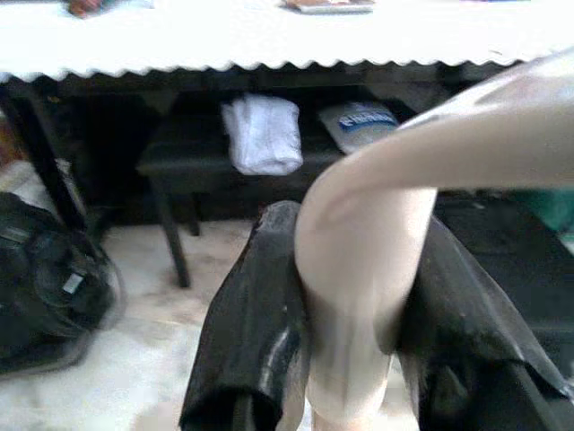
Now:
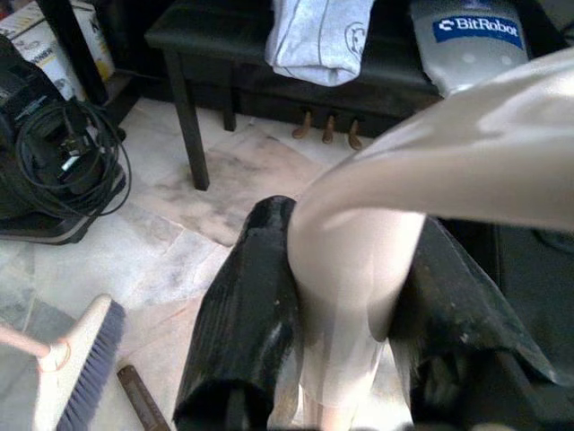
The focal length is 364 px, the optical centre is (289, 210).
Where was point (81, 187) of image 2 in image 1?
[85, 304]
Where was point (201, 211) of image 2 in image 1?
[190, 306]
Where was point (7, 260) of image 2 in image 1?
[8, 402]
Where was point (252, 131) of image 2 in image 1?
[215, 232]
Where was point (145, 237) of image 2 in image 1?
[145, 341]
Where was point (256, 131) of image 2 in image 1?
[219, 231]
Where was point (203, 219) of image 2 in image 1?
[194, 312]
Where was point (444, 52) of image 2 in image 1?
[351, 138]
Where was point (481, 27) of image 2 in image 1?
[369, 120]
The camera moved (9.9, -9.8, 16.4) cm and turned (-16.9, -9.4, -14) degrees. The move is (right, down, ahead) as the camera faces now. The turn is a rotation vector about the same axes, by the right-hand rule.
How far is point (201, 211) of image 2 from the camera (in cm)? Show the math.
Same point in image 1: (190, 306)
Lens distortion: small
Corrected for the turn = (190, 306) rotated by (16.9, 9.4, 14) degrees = (247, 178)
Disparity in x = 247 - 201 = 46 px
Pixels from centre = 247 - 289 = -42 px
Depth = (focal length * move right - pixels from centre * move ahead) / disparity = (364 * 9.9 - (-42) * 16.4) / 46 = (3603.6 - (-688.8)) / 46 = 4292.4 / 46 = 93.3 cm
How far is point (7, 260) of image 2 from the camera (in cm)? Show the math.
Same point in image 1: (8, 402)
Lens distortion: small
Corrected for the turn = (8, 402) rotated by (16.9, 9.4, 14) degrees = (90, 216)
Disparity in x = 90 - 7 = 83 px
Pixels from centre = 90 - 289 = -199 px
Depth = (focal length * move right - pixels from centre * move ahead) / disparity = (364 * 9.9 - (-199) * 16.4) / 83 = (3603.6 - (-3263.6)) / 83 = 6867.2 / 83 = 82.7 cm
